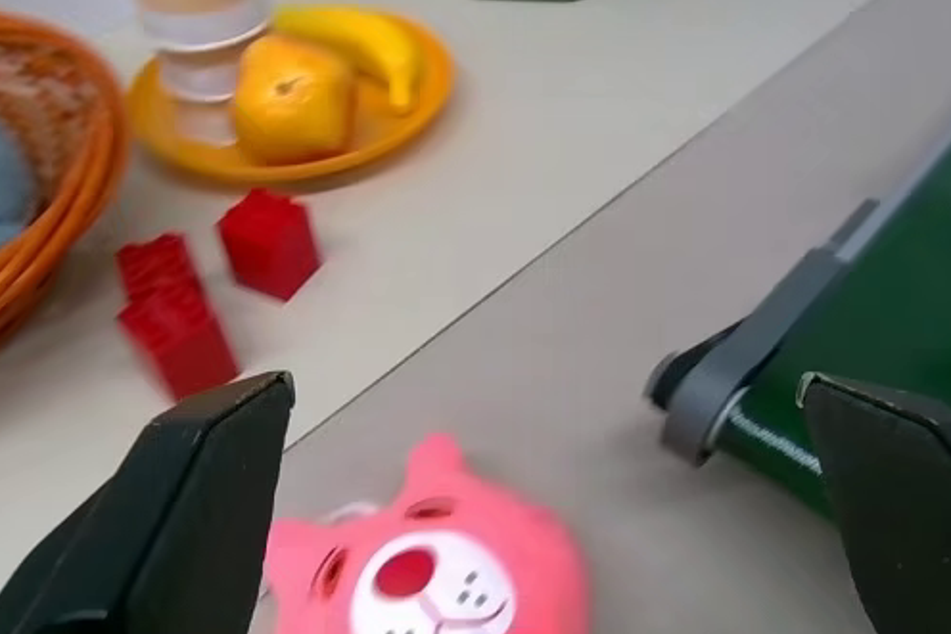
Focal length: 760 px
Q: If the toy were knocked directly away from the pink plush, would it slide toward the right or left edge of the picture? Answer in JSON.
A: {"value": "left"}
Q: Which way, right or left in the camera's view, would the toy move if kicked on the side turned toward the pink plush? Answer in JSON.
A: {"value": "left"}
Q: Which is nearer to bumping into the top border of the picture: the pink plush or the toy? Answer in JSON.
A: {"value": "the toy"}
